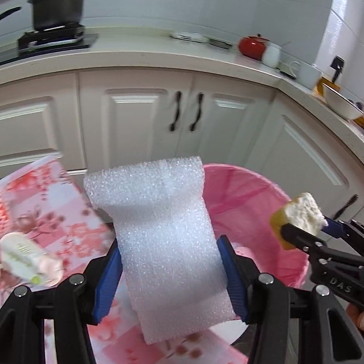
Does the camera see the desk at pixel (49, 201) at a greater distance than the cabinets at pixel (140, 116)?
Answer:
No.
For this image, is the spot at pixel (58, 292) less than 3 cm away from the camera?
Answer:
No.
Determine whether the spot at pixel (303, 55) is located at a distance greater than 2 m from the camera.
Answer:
No.
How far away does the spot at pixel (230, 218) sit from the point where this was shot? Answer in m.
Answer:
0.416 m.
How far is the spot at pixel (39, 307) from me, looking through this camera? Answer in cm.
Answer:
5.6 cm.
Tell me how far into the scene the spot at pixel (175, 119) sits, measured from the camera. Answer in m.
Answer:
0.558 m.
